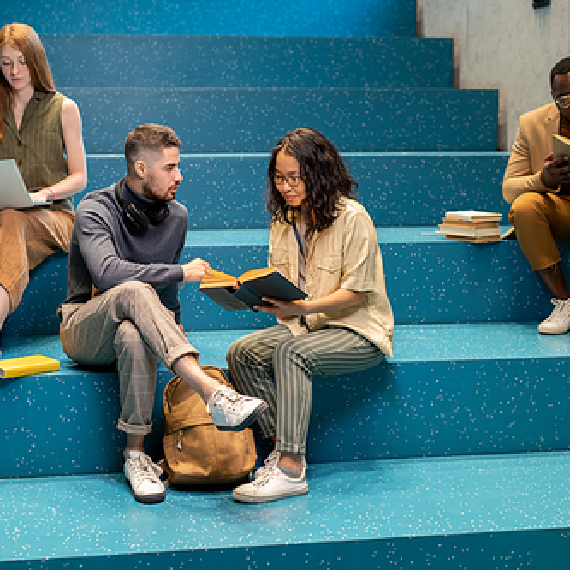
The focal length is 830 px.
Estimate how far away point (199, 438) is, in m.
2.125
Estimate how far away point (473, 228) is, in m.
2.844
